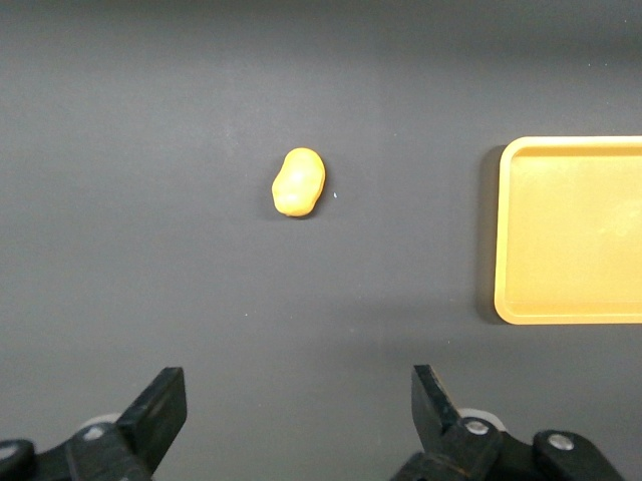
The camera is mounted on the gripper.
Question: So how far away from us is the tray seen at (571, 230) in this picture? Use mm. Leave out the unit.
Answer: 564

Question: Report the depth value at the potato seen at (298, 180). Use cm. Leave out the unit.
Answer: 51.4

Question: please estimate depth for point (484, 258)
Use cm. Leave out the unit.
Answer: 57.4

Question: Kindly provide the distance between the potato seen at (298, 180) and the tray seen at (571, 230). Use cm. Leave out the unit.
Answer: 40.4

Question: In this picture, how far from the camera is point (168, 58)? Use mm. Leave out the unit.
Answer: 545

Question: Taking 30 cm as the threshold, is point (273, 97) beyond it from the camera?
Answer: Yes

